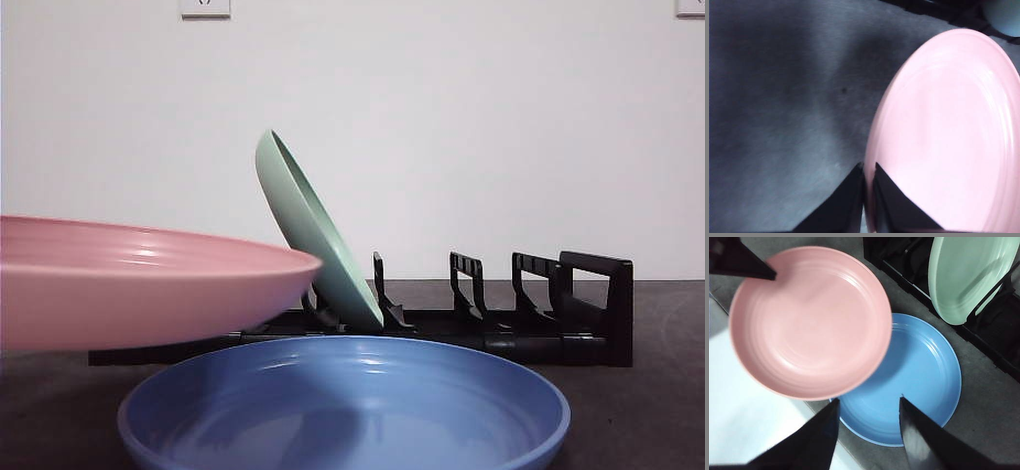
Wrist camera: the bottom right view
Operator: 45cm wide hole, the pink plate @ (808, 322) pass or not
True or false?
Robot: True.
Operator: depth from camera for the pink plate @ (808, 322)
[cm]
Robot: 27.9
